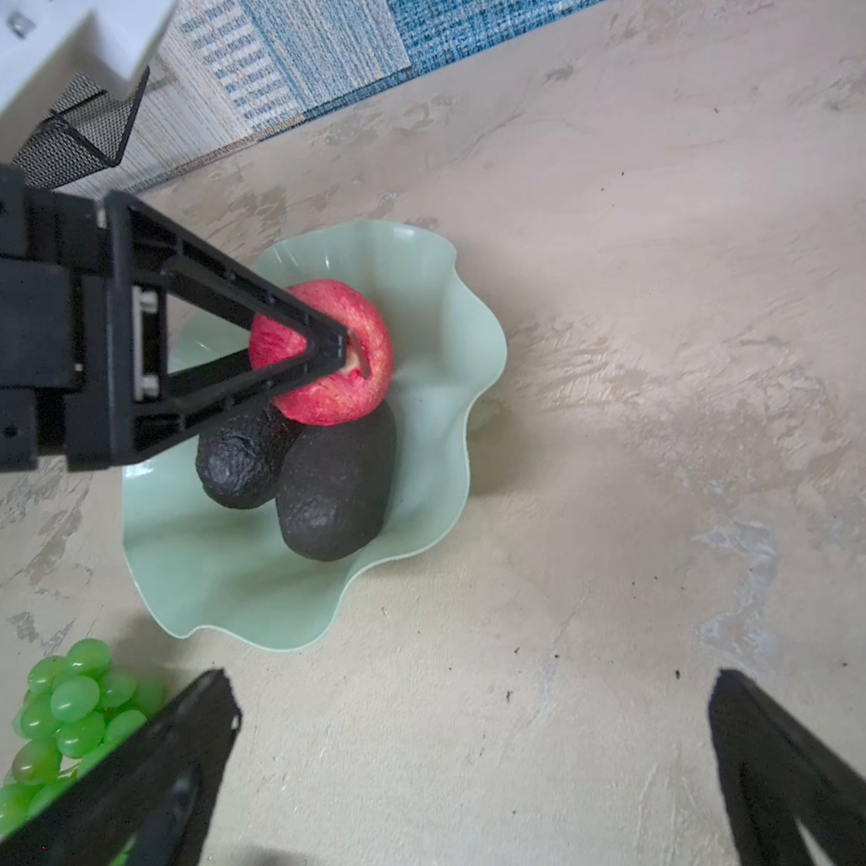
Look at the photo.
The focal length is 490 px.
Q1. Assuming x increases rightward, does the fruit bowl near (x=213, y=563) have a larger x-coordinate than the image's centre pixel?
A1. no

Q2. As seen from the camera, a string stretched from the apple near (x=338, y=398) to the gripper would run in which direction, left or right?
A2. right

